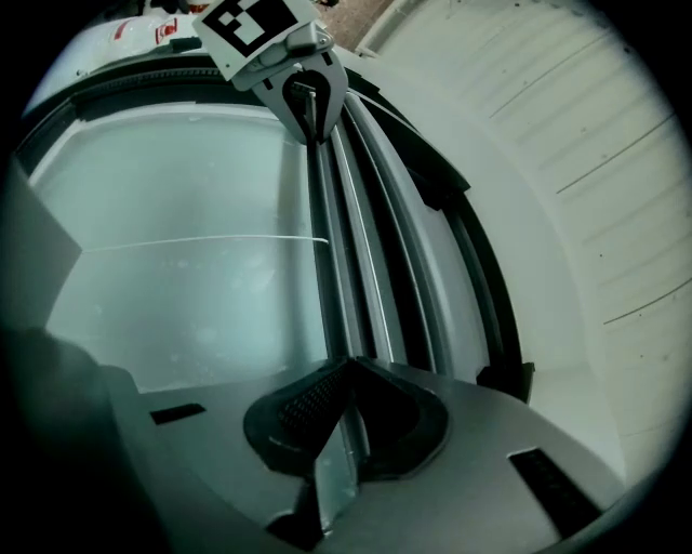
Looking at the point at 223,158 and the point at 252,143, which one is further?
the point at 252,143

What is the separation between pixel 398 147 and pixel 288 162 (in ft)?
1.360

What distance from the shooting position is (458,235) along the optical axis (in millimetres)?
677

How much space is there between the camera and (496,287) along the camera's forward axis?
0.554m

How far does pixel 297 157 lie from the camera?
0.248 m

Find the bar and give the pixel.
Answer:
(327, 272)

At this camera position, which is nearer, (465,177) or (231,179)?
(231,179)

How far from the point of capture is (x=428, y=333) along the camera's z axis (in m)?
0.129

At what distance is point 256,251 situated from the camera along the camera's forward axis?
158mm

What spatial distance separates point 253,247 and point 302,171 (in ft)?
0.550

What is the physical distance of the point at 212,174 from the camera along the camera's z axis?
163 millimetres

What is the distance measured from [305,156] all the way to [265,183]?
0.114 m

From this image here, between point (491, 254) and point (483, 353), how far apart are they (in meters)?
0.421

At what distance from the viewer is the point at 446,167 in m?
0.536

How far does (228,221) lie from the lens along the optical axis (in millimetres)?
154

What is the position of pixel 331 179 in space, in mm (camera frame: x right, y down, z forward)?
(-21, -118, 175)

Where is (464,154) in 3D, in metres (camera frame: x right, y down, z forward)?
(0.627, -0.681, 0.650)

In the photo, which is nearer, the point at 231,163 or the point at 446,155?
the point at 231,163
